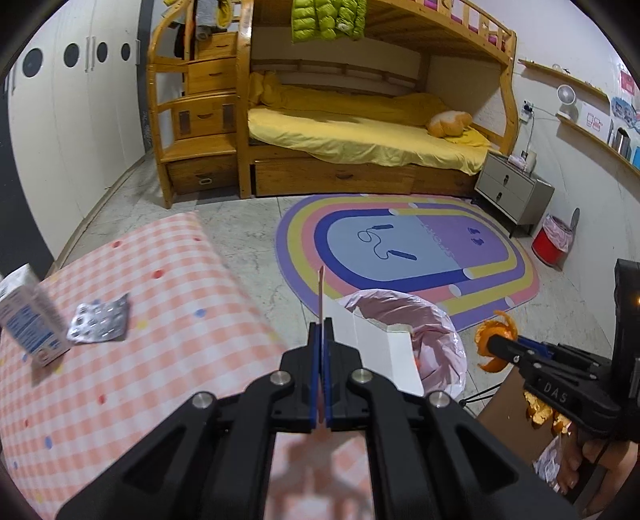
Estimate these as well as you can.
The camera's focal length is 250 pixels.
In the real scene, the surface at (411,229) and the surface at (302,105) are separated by 1427 mm, point to point.
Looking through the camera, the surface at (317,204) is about 1232 mm away.
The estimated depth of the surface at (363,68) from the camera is 1913 mm.
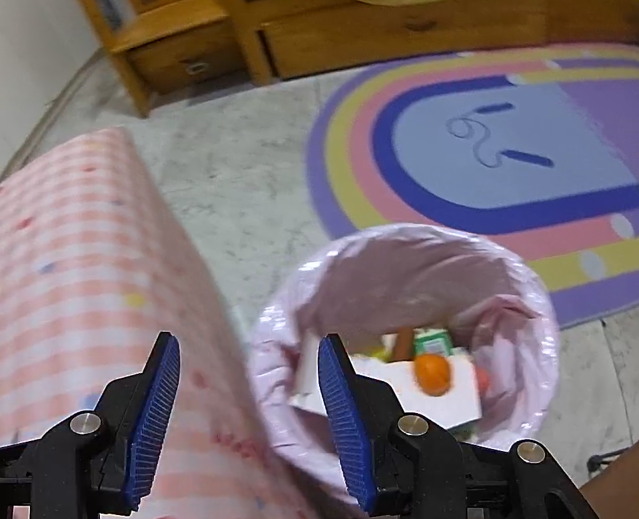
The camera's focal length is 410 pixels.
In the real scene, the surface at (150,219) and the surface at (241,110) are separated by 886 mm, point to point.
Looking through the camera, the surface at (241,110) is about 1174 mm away.
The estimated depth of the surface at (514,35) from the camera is 1089 mm.
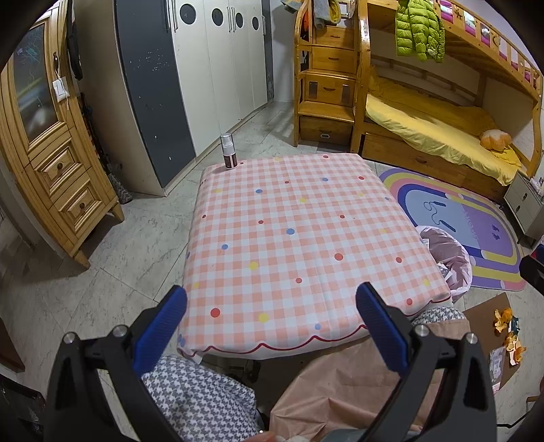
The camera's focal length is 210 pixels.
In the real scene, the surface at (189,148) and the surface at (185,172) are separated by 172 mm, point to point.
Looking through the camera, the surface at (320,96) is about 1440 mm away.
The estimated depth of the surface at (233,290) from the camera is 310 mm.
